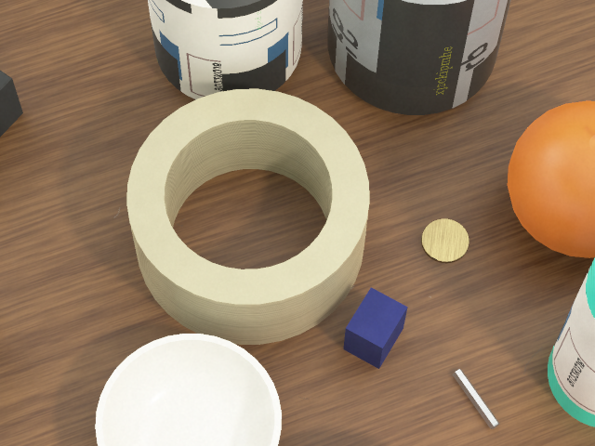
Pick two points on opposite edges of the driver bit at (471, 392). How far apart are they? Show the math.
Real size ≈ 3.1 cm
Opposite edges: (456, 370), (495, 426)
Size in the image = sqrt((495 - 456)^2 + (426 - 370)^2) = 68 px
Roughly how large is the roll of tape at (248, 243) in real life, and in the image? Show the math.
Real size ≈ 11.9 cm
Opposite edges: (248, 89), (248, 344)
Size in the image = 344 - 89 = 255 px
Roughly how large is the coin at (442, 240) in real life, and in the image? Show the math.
Real size ≈ 2.3 cm
Opposite edges: (421, 240), (469, 240)
Size in the image = 469 - 421 = 48 px
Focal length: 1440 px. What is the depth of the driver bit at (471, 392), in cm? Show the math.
Distance from the camera = focal length * real size / size in the image = 1440 * 3.1 / 68 = 65.6 cm
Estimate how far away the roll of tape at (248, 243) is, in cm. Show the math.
Distance from the camera = focal length * real size / size in the image = 1440 * 11.9 / 255 = 67.2 cm
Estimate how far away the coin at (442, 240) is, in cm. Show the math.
Distance from the camera = focal length * real size / size in the image = 1440 * 2.3 / 48 = 69.0 cm
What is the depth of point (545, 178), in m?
0.646
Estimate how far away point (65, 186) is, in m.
0.706
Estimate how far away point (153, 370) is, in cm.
64.9
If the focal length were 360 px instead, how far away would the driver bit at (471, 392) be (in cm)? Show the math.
Distance from the camera = focal length * real size / size in the image = 360 * 3.1 / 68 = 16.4 cm
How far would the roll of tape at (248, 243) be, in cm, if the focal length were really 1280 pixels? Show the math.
Distance from the camera = focal length * real size / size in the image = 1280 * 11.9 / 255 = 59.7 cm
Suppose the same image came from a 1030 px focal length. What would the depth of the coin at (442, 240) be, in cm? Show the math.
Distance from the camera = focal length * real size / size in the image = 1030 * 2.3 / 48 = 49.4 cm
